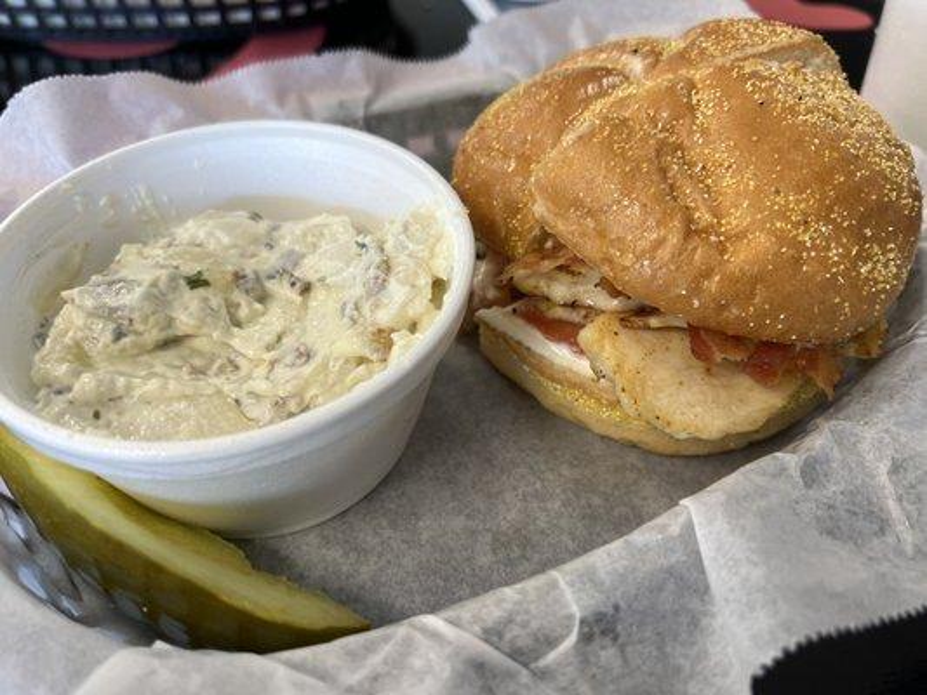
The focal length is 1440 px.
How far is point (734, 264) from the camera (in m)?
0.336
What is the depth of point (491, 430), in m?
0.391
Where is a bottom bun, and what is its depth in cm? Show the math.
Location: (609, 410)
Opposite edges: (480, 348), (800, 417)
Size in pixels = sqrt((800 - 480)^2 + (417 - 348)^2) = 327 px
Real size ≈ 8.7 cm
Depth = focal length * real size / size in pixels = 1440 * 8.7 / 327 = 38.3 cm
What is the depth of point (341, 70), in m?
0.478
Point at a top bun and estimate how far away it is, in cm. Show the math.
Location: (719, 188)
Opposite edges: (461, 150), (917, 216)
Size in pixels = sqrt((917 - 461)^2 + (216 - 150)^2) = 461 px
Real size ≈ 11.0 cm
Depth = focal length * real size / size in pixels = 1440 * 11.0 / 461 = 34.4 cm
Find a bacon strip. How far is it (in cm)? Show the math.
Location: (767, 358)
Opposite edges: (689, 341), (842, 372)
Size in pixels = sqrt((842 - 689)^2 + (372 - 341)^2) = 156 px
Real size ≈ 3.9 cm
Depth = focal length * real size / size in pixels = 1440 * 3.9 / 156 = 36.0 cm
